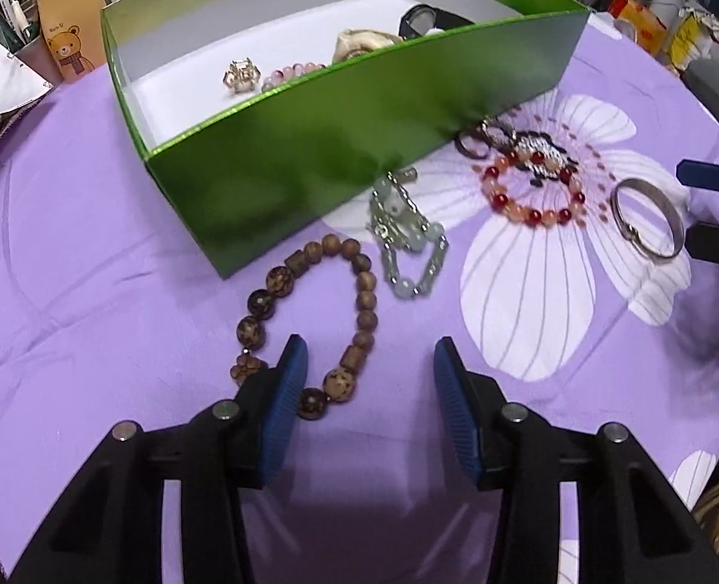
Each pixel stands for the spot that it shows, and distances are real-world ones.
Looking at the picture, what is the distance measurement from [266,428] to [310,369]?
0.163ft

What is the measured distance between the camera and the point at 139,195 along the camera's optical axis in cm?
15.4

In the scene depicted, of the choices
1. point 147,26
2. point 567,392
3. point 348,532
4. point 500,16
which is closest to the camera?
point 348,532

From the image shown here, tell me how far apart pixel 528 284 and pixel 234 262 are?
0.125 meters

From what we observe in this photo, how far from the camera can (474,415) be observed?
3.19 inches

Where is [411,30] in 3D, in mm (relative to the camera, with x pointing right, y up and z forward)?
(34, 171, 184)

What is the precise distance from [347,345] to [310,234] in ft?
0.167

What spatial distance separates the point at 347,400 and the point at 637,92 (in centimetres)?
38.2

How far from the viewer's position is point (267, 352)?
12.9 cm

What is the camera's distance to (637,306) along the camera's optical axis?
0.140 meters

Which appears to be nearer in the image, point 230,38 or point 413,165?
point 413,165

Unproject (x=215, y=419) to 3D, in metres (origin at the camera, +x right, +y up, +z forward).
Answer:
(-0.034, -0.031, 0.076)

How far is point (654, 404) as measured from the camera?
4.75 inches

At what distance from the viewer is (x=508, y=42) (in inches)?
4.84

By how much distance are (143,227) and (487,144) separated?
0.187 metres

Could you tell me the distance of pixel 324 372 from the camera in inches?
5.00

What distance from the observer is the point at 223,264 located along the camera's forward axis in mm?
130

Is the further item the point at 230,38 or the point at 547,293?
the point at 230,38

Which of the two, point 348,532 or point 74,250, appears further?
point 74,250

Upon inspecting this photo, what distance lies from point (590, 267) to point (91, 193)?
27.3 centimetres

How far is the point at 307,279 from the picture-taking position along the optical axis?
0.141m

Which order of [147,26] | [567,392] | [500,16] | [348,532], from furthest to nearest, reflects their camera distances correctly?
1. [500,16]
2. [147,26]
3. [567,392]
4. [348,532]

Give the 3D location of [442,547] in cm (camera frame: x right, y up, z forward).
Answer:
(2.9, -9.5, 10.2)
